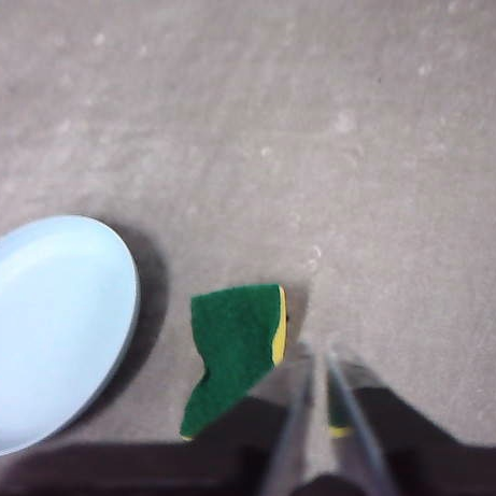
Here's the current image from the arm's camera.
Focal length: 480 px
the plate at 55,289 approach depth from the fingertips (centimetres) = 26.8
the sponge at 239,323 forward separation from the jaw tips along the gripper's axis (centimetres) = 17.2
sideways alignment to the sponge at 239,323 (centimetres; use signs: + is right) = -5.4
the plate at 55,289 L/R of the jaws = left
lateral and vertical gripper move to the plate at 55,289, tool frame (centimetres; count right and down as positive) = (-22.8, 10.7)
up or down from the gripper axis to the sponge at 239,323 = down
